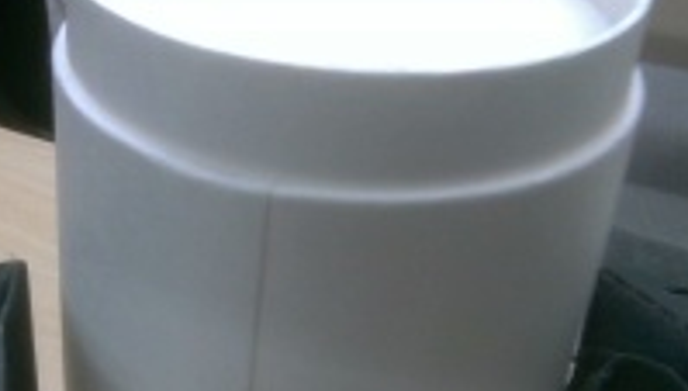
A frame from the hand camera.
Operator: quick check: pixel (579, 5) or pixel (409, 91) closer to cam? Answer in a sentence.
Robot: Pixel (409, 91) is in front.
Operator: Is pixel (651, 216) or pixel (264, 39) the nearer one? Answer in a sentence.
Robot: Pixel (264, 39) is closer to the camera.
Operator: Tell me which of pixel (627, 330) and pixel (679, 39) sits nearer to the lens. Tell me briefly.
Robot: pixel (627, 330)
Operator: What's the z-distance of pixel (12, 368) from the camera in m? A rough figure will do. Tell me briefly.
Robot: Roughly 0.08 m from the viewpoint.
